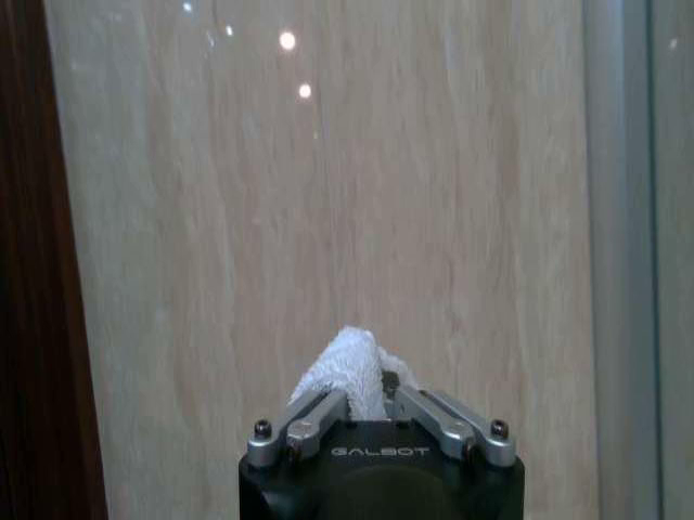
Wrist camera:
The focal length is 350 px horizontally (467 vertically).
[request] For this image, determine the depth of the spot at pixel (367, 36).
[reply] about 339 millimeters
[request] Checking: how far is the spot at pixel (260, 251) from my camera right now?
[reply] about 347 millimeters
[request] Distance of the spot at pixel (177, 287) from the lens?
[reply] about 346 millimeters
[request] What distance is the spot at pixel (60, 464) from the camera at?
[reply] about 334 millimeters
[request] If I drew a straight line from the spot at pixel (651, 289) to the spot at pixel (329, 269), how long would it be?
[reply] about 293 millimeters
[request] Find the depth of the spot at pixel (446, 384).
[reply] about 359 millimeters
